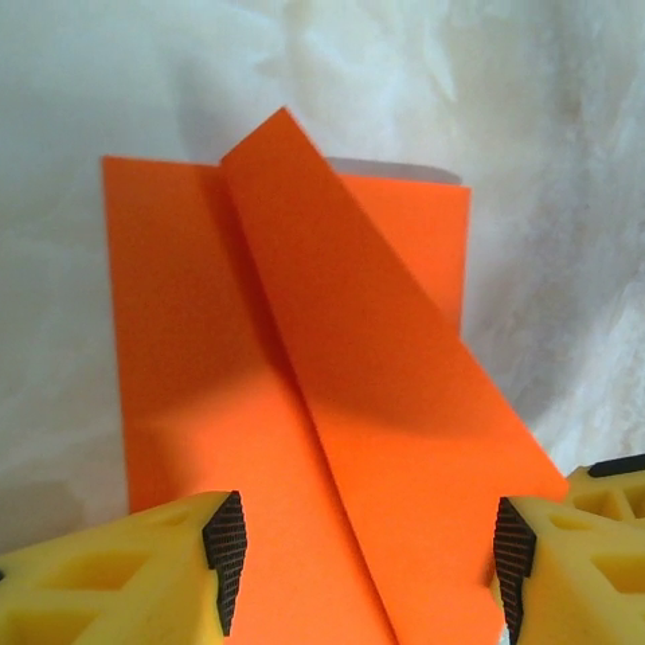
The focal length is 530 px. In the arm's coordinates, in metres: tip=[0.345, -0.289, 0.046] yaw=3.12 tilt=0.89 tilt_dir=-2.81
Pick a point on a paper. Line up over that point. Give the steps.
Paper: at (308, 403)
Where the gripper would land: (264, 470)
Gap right in the image ~ 0.009 m
Gap up in the image ~ 0.014 m
Image right, in the arm's axes = (cos(yaw), sin(yaw)) = (cos(3.12), sin(3.12)) = (-1.000, 0.022)
Image up, in the arm's axes = (-sin(yaw), cos(yaw)) = (-0.022, -1.000)
Move = gap right * image right + gap up * image up = 0.009 * (-1.000, 0.022) + 0.014 * (-0.022, -1.000) = (-0.009, -0.014) m
Target = tip + move = (0.345, -0.289) + (-0.009, -0.014) = (0.336, -0.303) m
Distance to move = sqrt((-0.009)**2 + (-0.014)**2) = 0.017 m
Lined up already (within 0.02 m)? 0.017 < 0.02, so yes
